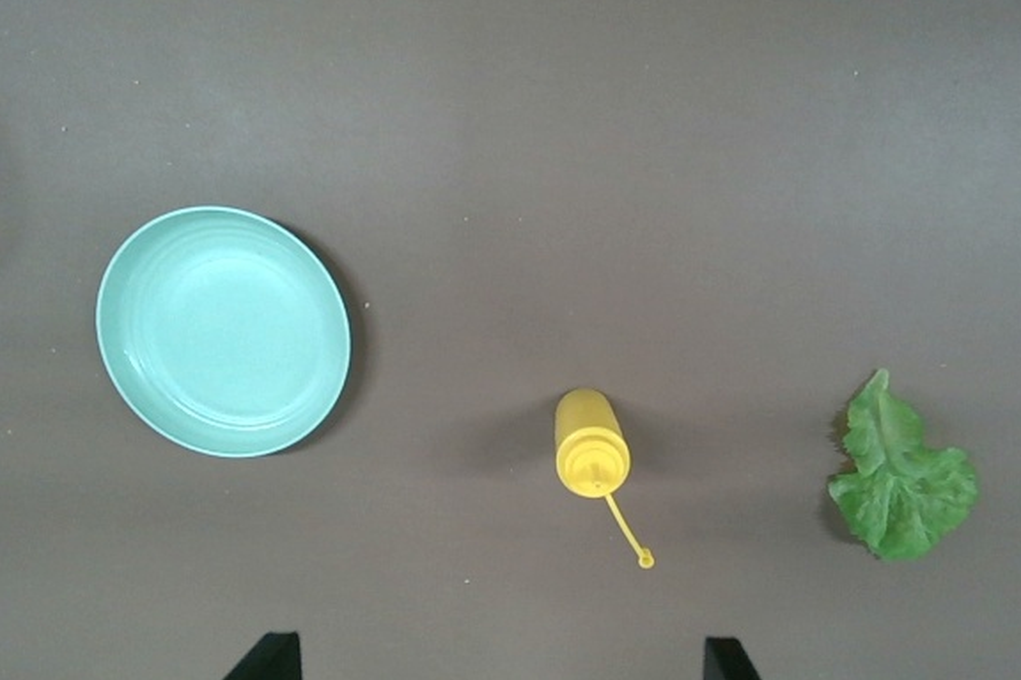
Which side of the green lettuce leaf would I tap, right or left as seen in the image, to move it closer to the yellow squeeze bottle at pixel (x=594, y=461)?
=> Right.
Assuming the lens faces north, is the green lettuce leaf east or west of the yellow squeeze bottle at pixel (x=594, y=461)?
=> East.
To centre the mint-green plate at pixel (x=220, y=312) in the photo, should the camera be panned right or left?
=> Left.
